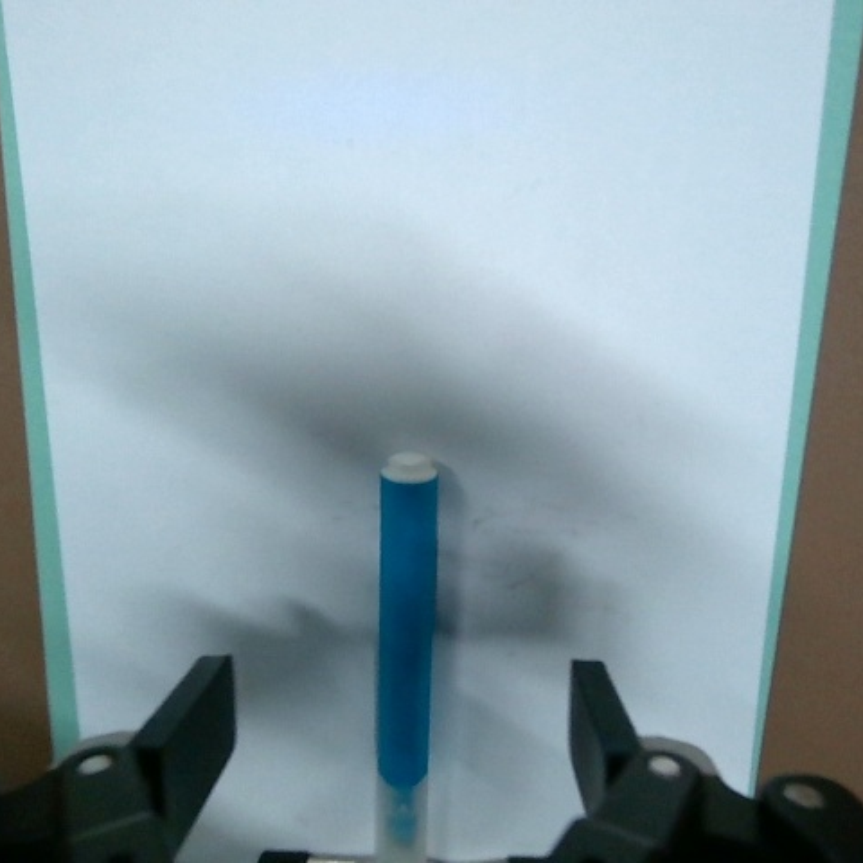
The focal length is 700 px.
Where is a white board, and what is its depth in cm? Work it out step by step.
Position in the image: (412, 270)
Edges: (29, 431), (804, 431)
Size in the image = 804 - 29 = 775 px
Real size ~ 22.0 cm
Depth = focal length * real size / size in the image = 700 * 22.0 / 775 = 19.9 cm
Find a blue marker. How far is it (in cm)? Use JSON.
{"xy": [409, 592], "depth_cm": 19.0}
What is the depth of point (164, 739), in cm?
11.8
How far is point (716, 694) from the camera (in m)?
0.213
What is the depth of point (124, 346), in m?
0.191
